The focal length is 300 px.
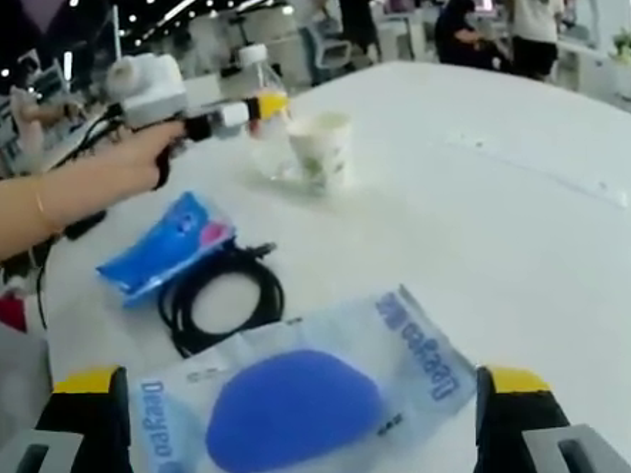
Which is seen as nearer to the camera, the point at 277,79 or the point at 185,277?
the point at 185,277

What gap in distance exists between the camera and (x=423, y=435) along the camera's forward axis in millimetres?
129

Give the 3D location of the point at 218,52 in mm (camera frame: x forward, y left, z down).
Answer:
(3929, 1476, -2904)

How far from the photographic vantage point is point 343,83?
2.532ft

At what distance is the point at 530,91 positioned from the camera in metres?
0.553

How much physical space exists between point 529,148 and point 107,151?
0.517 meters

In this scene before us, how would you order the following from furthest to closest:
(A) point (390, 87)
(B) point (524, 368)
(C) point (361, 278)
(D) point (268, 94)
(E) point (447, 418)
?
(A) point (390, 87)
(D) point (268, 94)
(C) point (361, 278)
(B) point (524, 368)
(E) point (447, 418)

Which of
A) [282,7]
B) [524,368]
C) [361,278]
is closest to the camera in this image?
[524,368]

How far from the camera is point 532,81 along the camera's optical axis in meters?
0.623

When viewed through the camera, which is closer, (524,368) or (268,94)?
(524,368)

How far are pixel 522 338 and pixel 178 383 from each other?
243 millimetres

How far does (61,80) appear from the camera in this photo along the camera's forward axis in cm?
256.4

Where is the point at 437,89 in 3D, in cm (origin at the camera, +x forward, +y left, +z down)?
(60.5, -28.9, -34.3)

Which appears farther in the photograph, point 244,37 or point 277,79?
point 244,37

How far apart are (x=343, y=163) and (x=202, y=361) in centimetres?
23.9

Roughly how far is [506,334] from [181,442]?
231 mm

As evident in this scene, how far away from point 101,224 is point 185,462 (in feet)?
1.448

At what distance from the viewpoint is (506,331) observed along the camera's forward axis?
0.176 m

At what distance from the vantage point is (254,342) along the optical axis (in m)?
0.199

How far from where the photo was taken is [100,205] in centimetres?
21.5

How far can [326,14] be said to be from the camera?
2.657 metres

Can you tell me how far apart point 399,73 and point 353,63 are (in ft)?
7.673

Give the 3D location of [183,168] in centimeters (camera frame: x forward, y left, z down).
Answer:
(51.8, 24.7, -12.8)
